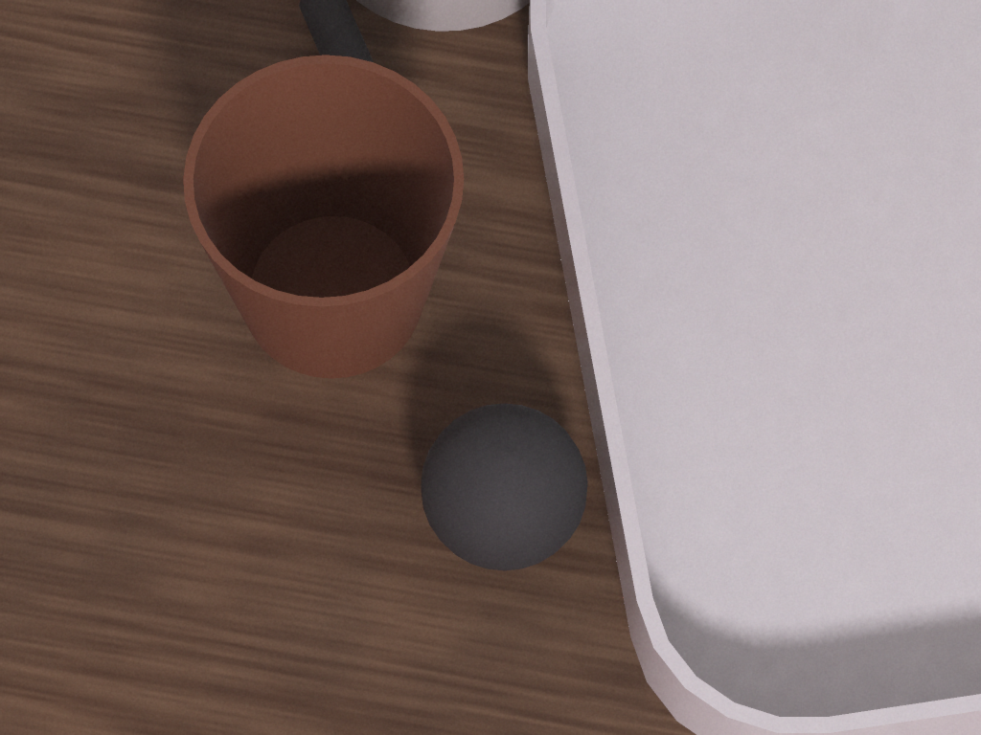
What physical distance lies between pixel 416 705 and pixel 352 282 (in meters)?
0.145

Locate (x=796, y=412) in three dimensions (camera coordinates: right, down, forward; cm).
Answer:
(9.9, 1.5, 102.7)

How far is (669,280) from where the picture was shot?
1044mm

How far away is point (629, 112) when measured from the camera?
42.06 inches

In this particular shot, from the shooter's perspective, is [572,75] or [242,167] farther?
[572,75]

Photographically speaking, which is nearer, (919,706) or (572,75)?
(919,706)

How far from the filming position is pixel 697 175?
1.060 meters

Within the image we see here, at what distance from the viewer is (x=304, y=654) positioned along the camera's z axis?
0.996 metres

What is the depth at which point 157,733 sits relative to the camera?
3.232 feet

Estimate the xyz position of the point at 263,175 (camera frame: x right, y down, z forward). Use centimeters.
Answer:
(-7.3, -6.2, 101.7)

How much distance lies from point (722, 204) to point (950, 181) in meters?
0.077

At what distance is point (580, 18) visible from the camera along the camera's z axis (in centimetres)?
108.2

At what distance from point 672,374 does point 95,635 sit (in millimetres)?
204

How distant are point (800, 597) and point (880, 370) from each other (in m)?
0.083

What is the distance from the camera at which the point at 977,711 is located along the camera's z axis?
95.6 cm

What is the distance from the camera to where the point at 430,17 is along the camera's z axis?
3.527ft
